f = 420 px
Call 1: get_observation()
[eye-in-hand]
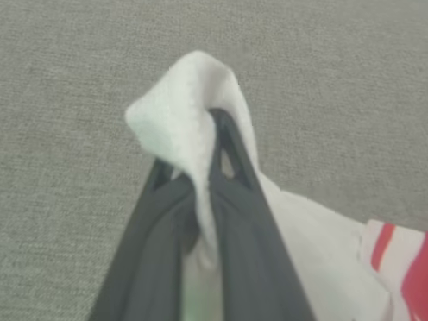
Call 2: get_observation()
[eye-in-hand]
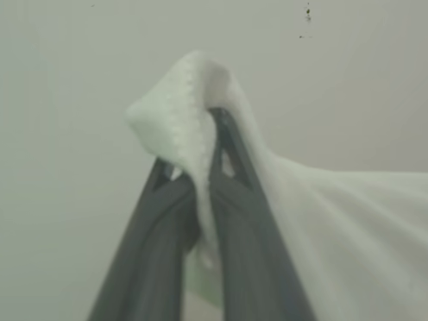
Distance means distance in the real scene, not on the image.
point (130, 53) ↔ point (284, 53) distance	19 cm
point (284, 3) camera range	51 cm
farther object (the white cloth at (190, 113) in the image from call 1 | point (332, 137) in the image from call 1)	point (332, 137) in the image from call 1
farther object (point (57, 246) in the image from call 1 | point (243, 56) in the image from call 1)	point (243, 56) in the image from call 1
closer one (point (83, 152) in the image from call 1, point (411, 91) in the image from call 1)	point (83, 152) in the image from call 1
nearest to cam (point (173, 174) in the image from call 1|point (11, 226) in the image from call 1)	point (173, 174) in the image from call 1
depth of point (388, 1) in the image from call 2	51 cm
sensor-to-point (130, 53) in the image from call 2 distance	49 cm
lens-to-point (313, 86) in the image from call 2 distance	53 cm
